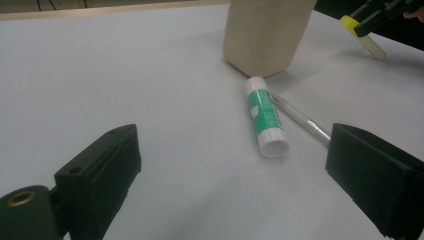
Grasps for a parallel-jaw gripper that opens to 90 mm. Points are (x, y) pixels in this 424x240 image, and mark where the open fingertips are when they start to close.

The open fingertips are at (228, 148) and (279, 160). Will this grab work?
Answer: No

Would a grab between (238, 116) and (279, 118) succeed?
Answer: Yes

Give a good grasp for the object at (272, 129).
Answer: [[231, 126], [282, 106]]

